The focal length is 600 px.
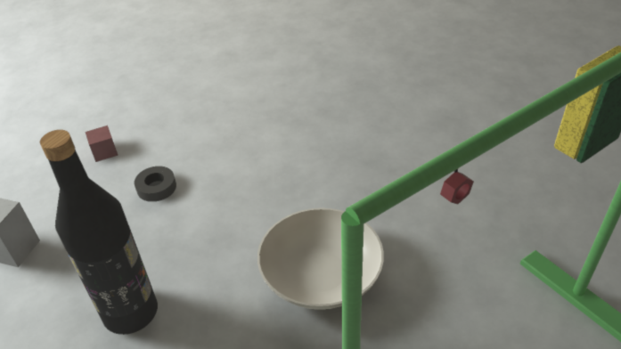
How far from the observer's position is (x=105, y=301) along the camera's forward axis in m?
0.724

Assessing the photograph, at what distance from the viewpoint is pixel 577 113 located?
512 mm

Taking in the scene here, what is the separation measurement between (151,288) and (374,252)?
305 mm

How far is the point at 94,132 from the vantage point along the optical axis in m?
1.031

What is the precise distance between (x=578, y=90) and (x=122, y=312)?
0.576 metres

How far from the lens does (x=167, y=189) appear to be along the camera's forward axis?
3.119ft

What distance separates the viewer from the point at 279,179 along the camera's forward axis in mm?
981

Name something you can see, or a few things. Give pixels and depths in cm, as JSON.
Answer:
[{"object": "bottle", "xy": [99, 241], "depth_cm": 65.6}, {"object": "nut", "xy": [456, 188], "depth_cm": 39.9}, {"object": "block", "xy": [101, 143], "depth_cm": 101.5}]

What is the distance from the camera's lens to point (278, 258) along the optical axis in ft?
2.759

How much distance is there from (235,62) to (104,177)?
0.393 meters

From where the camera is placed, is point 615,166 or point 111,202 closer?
point 111,202

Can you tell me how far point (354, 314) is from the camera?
419 millimetres

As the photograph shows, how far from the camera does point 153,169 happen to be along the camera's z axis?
38.71 inches

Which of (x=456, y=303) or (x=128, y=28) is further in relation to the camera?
(x=128, y=28)

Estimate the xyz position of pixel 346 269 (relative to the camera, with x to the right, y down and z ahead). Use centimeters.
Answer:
(2.3, 6.1, 38.6)

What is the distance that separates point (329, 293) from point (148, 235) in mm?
297

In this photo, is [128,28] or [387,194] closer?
[387,194]

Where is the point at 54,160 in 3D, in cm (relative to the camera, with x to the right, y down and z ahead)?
(-25.9, -1.4, 59.8)
